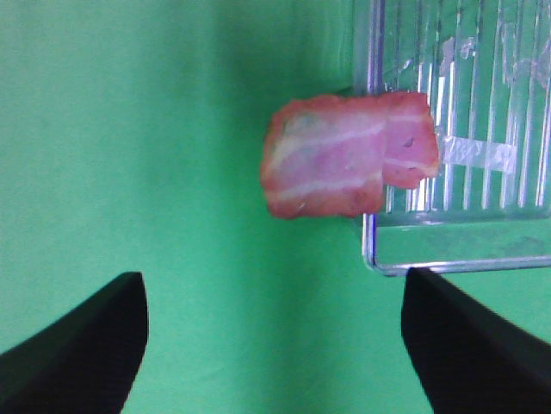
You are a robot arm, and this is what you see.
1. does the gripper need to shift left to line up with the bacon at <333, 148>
No.
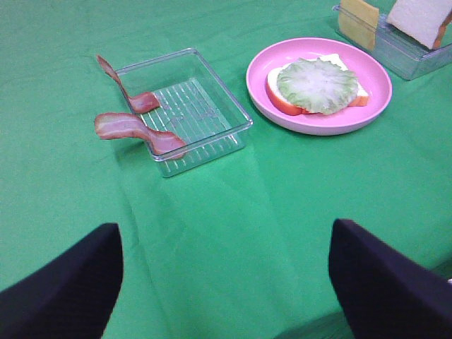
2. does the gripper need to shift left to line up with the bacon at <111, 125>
Yes.
